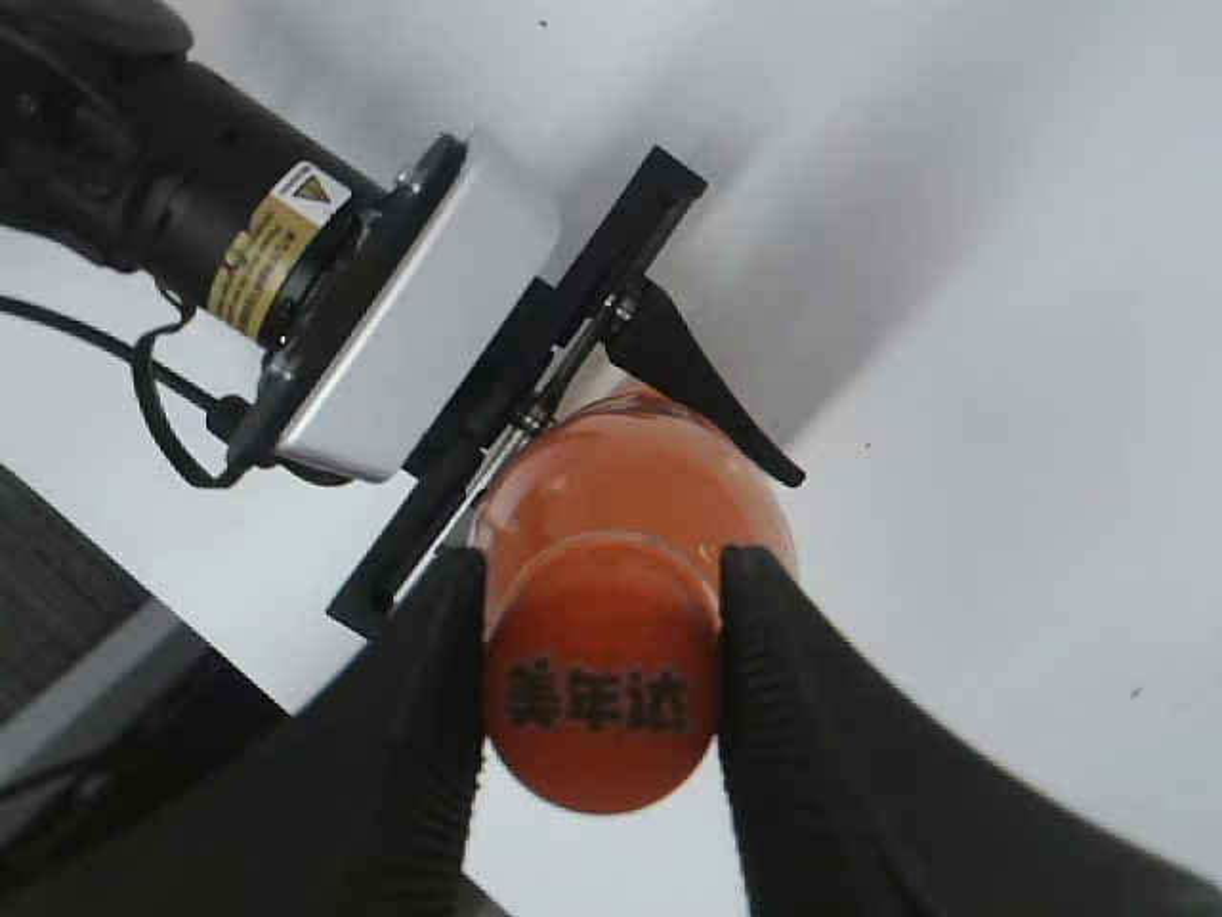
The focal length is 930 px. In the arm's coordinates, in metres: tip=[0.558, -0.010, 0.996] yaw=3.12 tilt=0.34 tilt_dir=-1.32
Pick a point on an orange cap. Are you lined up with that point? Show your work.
Orange cap: pixel (602, 690)
Spot straight below the gripper: (606, 621)
Error right in the image: about 0.000 m
Error up in the image: about -0.005 m
Image right, in the arm's axes = (cos(yaw), sin(yaw)) = (cos(3.12), sin(3.12)) = (-1.000, 0.022)
Image up, in the arm's axes = (-sin(yaw), cos(yaw)) = (-0.022, -1.000)
Move = error right * image right + error up * image up = 0.000 * (-1.000, 0.022) + (-0.005) * (-0.022, -1.000) = (0.000, 0.005) m
Goal = tip + move = (0.558, -0.010) + (0.000, 0.005) = (0.558, -0.005) m
Length of the move = sqrt(0.000^2 + 0.005^2) = 0.005 m
Lined up (within 0.02 m)? 0.005 < 0.02, so yes
